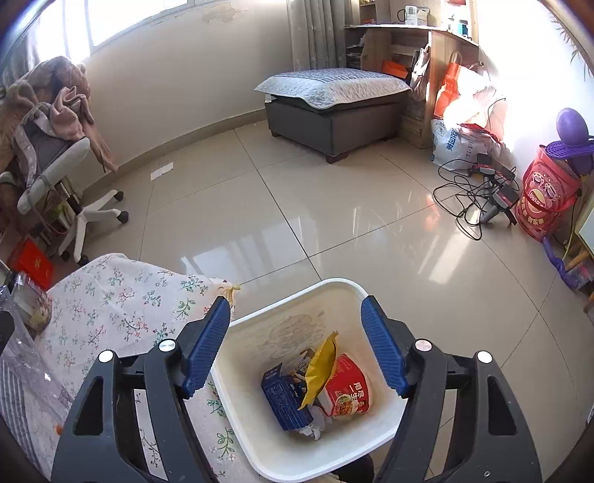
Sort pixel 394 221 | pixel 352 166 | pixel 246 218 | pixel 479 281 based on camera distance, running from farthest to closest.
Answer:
pixel 352 166 → pixel 246 218 → pixel 394 221 → pixel 479 281

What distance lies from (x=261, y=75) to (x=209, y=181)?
3.184 ft

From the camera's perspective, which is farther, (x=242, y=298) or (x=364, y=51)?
(x=364, y=51)

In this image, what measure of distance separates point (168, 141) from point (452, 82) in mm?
1818

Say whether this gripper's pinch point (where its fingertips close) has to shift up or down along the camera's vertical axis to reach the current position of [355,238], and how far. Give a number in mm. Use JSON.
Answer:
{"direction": "up", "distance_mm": 50}

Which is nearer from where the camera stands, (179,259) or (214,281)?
(214,281)

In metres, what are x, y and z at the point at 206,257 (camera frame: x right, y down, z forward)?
(-0.300, 0.048, 0.719)

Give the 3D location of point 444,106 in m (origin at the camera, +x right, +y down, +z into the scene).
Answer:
(0.719, -0.664, 0.796)

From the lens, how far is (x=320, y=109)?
75.4 cm

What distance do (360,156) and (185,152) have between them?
114.5 centimetres

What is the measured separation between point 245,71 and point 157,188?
1008mm

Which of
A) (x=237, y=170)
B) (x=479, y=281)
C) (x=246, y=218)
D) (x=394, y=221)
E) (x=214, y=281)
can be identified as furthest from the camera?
(x=237, y=170)

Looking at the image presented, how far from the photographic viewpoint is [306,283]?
614 mm

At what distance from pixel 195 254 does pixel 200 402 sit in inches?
23.65

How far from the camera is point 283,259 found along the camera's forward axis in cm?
67.8

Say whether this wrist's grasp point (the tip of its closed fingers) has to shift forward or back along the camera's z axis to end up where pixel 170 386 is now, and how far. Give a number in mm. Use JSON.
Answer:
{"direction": "back", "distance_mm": 77}

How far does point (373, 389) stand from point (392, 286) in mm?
298

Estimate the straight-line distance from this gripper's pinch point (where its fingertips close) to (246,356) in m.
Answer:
0.252

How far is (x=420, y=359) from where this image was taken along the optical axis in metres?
0.066

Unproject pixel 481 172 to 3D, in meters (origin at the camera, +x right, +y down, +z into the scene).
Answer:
(0.832, -0.316, 0.747)

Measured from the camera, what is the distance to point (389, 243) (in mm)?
666

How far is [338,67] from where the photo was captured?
4.027 feet

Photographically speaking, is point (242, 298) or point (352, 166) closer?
point (242, 298)

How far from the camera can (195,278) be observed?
35.7 cm

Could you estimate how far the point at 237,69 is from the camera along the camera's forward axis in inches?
48.24

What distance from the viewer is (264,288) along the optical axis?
2.030 ft

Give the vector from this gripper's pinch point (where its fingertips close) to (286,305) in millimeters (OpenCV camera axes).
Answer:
(-15, 45, 162)
